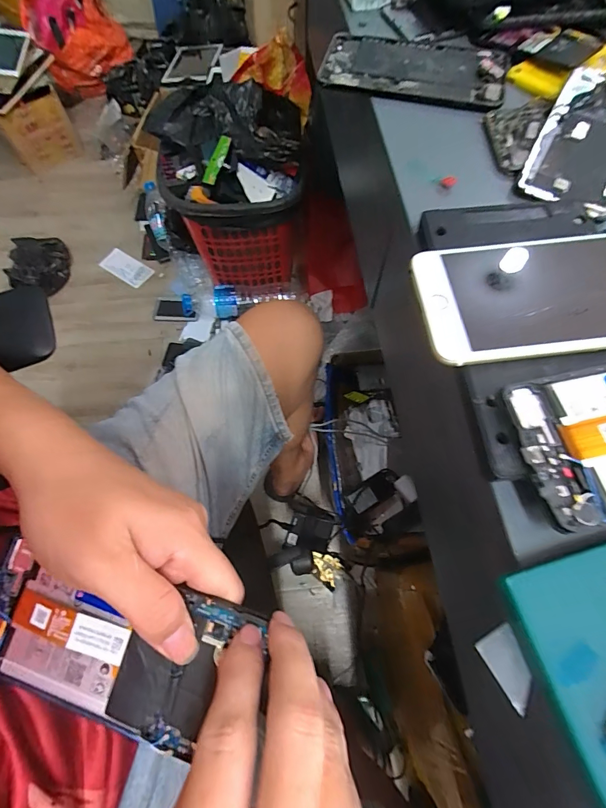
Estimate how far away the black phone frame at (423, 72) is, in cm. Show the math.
Endpoints: (324, 56), (505, 84)
True size ~ 15.7 cm
Apparent size = sqrt((505 - 324)**2 + (84 - 56)**2) = 183 px
Focal length ~ 380 px
Distance from the camera = focal length * true size / apparent size = 380 * 15.7 / 183 = 32.6 cm
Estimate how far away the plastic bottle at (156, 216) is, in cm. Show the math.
Endpoints: (152, 182), (160, 247)
True size ~ 18.7 cm
Apparent size = sqrt((160 - 152)**2 + (247 - 182)**2) = 65 px
Distance from the camera = focal length * true size / apparent size = 380 * 18.7 / 65 = 109.3 cm
